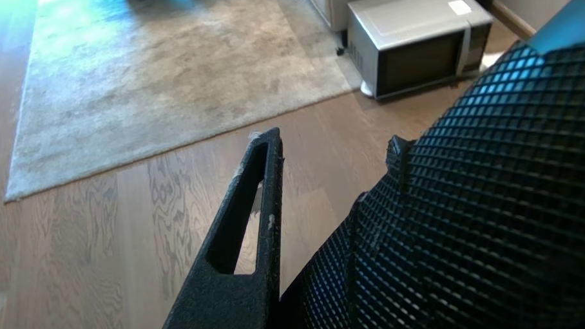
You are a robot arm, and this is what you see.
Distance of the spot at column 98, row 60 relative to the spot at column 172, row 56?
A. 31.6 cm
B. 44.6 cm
B. 44.6 cm
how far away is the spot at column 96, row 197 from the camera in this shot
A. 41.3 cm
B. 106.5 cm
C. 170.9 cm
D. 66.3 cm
C. 170.9 cm
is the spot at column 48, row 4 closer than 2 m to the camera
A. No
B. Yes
A. No
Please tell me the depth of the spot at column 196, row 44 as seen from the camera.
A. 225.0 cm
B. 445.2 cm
A. 225.0 cm
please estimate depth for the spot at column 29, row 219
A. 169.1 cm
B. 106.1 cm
A. 169.1 cm
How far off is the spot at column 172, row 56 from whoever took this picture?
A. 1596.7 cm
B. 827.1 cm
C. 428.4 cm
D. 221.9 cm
D. 221.9 cm
